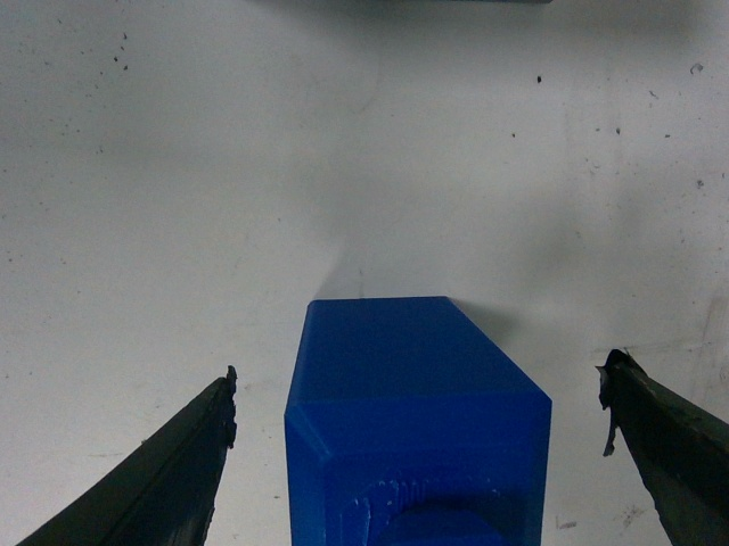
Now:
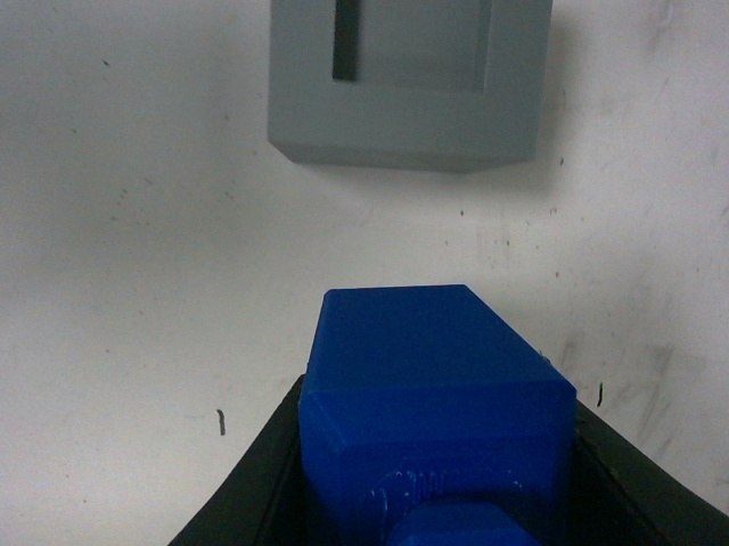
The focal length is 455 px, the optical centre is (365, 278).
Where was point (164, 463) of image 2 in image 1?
hidden
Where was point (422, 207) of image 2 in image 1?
[468, 71]
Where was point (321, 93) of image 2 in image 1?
out of view
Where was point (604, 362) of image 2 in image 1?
out of view
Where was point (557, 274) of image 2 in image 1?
[700, 182]
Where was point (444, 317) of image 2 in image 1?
on the gripper
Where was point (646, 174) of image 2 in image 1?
out of view
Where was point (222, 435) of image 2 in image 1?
hidden
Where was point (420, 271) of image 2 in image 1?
[470, 187]
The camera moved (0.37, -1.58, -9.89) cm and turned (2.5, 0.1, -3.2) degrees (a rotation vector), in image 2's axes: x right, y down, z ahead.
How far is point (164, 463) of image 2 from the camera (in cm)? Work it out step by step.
Same point in image 1: hidden, so can't triangulate
Depth ≈ 24.2 cm
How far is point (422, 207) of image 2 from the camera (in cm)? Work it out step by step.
Same point in image 1: (468, 71)
Lens distortion: small
Corrected for the turn = (468, 71) rotated by (-2.5, -0.1, 3.2) degrees = (476, 100)
Disparity in y = 100 − 207 = -107 px
Pixels from centre = 100 − 278 = -178 px
Depth = (focal length × move down − pixels from centre × move ahead) / disparity = (455 × (-1.58) − (-178) × (-9.89)) / (-107) = (-718.9 − 1760.42) / (-107) = -2479.32 / (-107) = 23.2 cm
